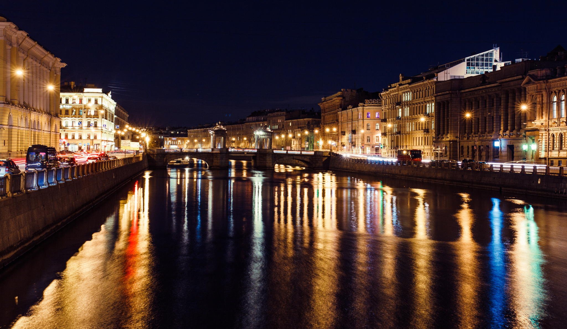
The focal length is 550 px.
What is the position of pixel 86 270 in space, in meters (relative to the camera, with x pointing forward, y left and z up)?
(18.66, 6.72, -3.63)

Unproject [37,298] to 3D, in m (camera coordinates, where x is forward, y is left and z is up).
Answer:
(15.34, 6.92, -3.78)

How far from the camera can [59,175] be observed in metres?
26.4

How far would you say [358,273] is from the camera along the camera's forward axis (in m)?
18.2

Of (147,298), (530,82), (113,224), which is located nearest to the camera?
(147,298)

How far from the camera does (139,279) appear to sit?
683 inches

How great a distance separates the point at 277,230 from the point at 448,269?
34.6 ft

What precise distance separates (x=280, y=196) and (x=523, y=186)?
21247 mm

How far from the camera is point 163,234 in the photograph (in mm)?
26391

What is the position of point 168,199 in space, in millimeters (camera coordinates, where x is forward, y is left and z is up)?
(44875, 9460, -2891)

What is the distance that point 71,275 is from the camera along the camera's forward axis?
58.8ft

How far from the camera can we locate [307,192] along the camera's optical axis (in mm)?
54250

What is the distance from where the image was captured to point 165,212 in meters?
35.9

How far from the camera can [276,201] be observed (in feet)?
144

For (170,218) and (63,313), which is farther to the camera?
(170,218)

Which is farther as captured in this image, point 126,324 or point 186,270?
point 186,270

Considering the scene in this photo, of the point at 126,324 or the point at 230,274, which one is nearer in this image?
the point at 126,324

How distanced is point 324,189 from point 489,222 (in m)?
27.8

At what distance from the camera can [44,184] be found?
76.3 ft

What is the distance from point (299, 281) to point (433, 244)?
9368 mm

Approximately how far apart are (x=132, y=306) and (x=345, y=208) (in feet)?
84.1

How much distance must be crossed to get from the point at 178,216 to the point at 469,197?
86.8 feet

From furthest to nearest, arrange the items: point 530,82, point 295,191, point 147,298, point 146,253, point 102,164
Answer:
point 530,82
point 295,191
point 102,164
point 146,253
point 147,298
